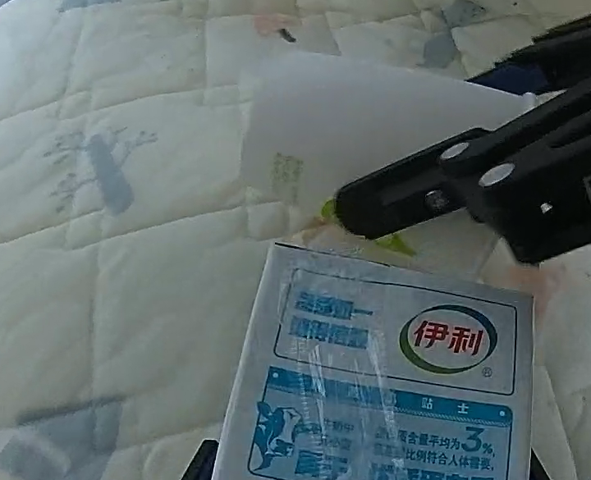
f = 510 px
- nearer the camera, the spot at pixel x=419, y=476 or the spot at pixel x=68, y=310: the spot at pixel x=419, y=476
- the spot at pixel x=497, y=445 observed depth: 9.0cm
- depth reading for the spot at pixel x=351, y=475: 8.7cm
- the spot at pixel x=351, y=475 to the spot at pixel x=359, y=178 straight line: 8.6cm
